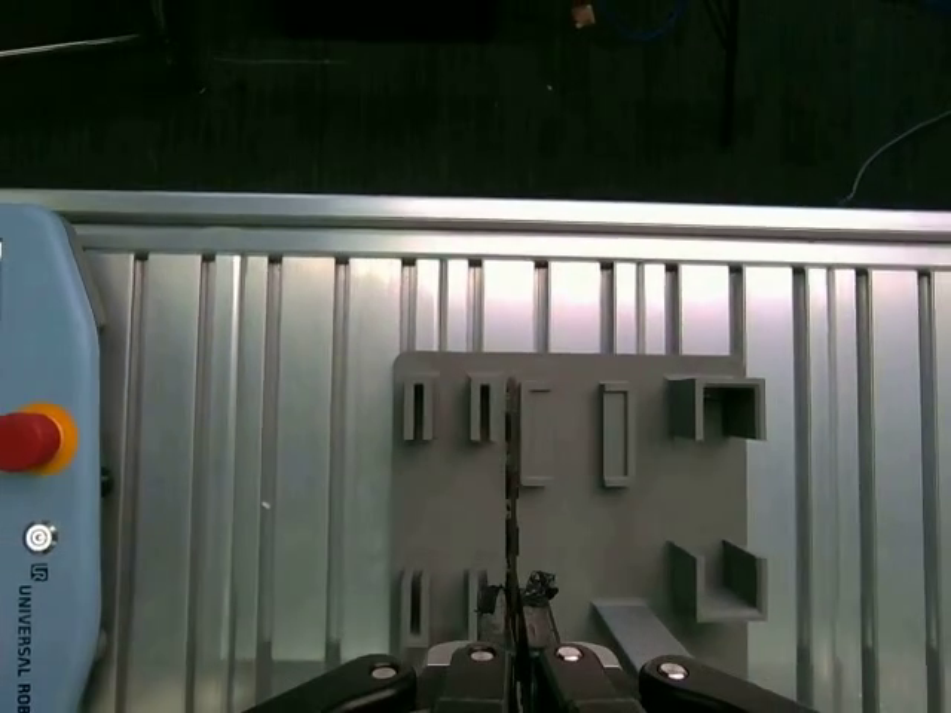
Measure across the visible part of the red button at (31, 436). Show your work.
Actual span: about 2.6 cm
Edge pixels: (31, 413), (31, 468)
Span in the image = 468 - 413 = 55 px
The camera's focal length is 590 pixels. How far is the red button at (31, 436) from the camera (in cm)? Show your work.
Distance from the camera = focal length * actual span / span in the image = 590 * 2.6 / 55 = 27.9 cm
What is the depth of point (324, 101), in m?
1.162
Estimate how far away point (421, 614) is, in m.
0.312
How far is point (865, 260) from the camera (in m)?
0.358
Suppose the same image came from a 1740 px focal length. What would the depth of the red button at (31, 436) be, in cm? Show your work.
Distance from the camera = focal length * actual span / span in the image = 1740 * 2.6 / 55 = 82.3 cm
